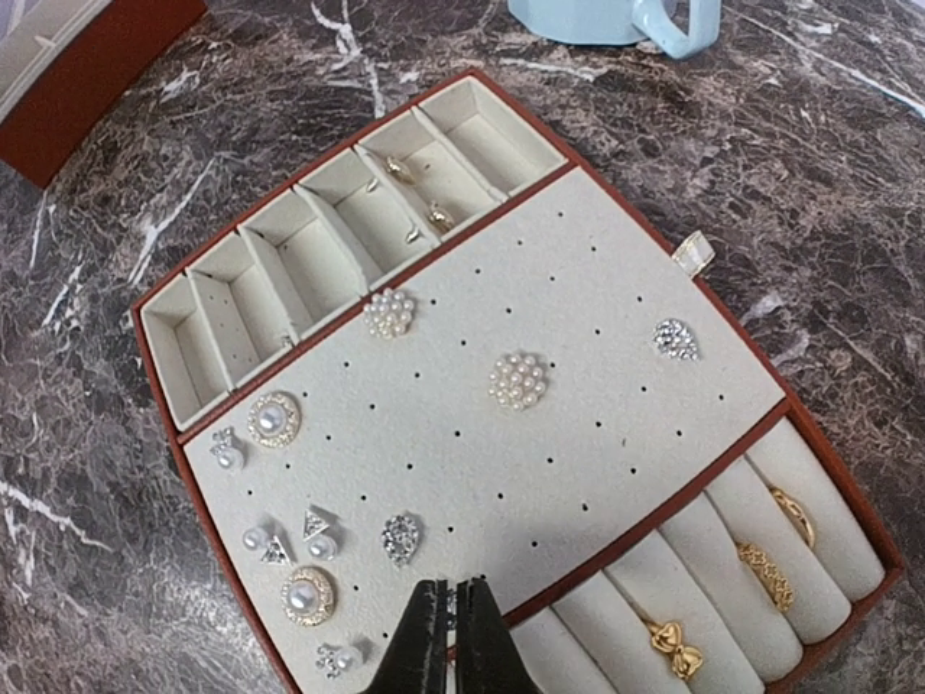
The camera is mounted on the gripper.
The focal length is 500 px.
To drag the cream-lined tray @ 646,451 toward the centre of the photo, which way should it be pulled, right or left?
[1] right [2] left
[2] left
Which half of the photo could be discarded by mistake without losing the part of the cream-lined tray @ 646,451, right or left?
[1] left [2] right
[1] left
